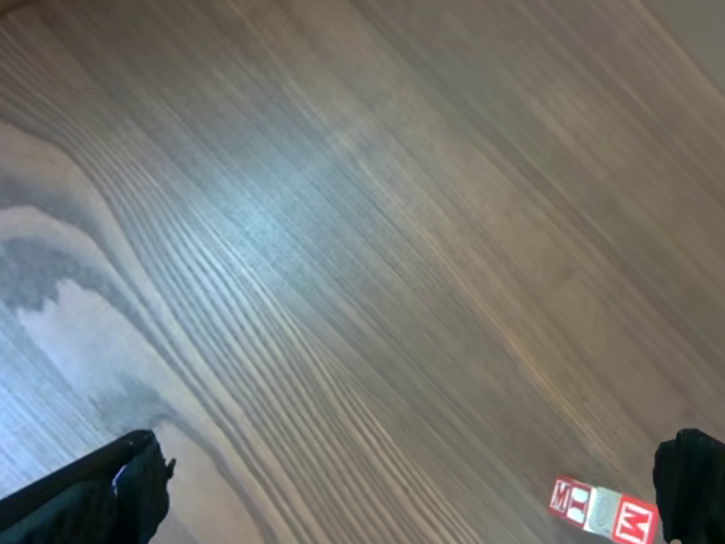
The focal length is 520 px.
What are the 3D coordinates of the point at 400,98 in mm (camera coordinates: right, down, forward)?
(36, -159, 477)

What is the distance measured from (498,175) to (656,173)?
0.17 m

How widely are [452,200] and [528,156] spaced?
9.2cm

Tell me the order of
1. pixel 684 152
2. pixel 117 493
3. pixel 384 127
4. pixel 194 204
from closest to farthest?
pixel 117 493 < pixel 194 204 < pixel 384 127 < pixel 684 152

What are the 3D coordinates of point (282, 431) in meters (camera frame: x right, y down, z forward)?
(-0.060, 0.121, 0.403)

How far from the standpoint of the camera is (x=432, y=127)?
0.47 metres

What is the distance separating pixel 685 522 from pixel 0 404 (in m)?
0.44

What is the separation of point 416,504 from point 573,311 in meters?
0.21

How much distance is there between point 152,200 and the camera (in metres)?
0.43

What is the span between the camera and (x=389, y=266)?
1.443 ft

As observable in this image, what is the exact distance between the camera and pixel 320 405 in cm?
40.9

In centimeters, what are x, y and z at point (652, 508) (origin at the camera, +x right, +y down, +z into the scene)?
(19.4, 15.9, 32.7)

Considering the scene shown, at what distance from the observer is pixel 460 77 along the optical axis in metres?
0.49

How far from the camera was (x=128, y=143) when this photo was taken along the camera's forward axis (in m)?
0.44

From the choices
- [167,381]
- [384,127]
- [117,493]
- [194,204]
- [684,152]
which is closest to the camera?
[117,493]

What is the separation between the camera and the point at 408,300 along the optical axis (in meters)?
0.43

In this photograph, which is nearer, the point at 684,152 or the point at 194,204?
the point at 194,204

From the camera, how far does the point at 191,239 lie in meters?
0.43

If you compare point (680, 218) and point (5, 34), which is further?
point (680, 218)

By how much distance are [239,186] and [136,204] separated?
0.259ft

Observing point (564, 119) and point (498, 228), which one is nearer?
point (498, 228)

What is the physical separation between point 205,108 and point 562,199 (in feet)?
1.07

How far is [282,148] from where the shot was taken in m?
0.45
